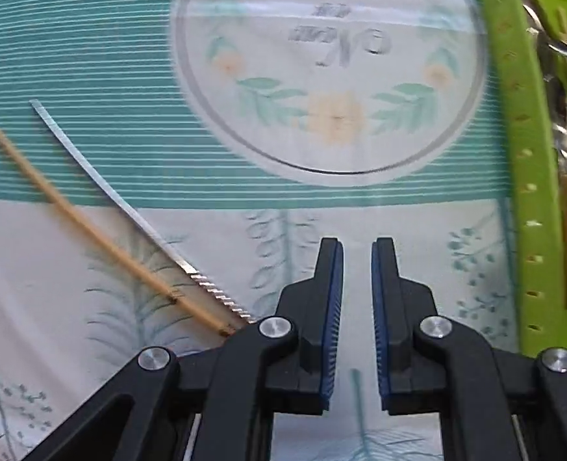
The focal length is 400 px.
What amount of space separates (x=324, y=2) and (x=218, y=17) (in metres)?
0.065

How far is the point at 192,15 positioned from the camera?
0.684 ft

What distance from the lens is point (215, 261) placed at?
0.203 metres

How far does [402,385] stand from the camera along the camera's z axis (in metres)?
0.074

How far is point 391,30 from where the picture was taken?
8.44 inches

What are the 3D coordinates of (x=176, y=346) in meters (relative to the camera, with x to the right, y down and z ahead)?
(-0.057, 0.062, 0.200)

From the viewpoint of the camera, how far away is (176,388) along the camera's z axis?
7.8cm

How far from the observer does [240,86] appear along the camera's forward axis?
20.8cm

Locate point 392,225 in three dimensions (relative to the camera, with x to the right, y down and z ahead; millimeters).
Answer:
(58, -2, 208)

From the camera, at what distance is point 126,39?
20.5 centimetres

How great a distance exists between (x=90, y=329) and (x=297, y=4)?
0.222m

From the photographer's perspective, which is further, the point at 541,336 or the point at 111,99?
the point at 111,99

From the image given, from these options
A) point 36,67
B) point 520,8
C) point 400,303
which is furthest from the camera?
point 36,67

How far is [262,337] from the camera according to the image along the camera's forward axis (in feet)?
0.283

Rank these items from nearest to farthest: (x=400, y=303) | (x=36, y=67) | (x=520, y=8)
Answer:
(x=400, y=303)
(x=520, y=8)
(x=36, y=67)

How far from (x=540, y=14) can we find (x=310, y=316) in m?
0.266

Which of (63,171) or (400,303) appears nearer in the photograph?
(400,303)

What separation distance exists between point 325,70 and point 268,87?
3.4 centimetres

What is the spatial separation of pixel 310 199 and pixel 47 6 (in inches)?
8.48

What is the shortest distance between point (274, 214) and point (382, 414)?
0.410 feet

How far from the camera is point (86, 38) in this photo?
0.669ft

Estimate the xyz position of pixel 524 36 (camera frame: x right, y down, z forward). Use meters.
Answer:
(0.130, -0.102, 0.170)

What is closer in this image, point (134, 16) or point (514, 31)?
point (514, 31)
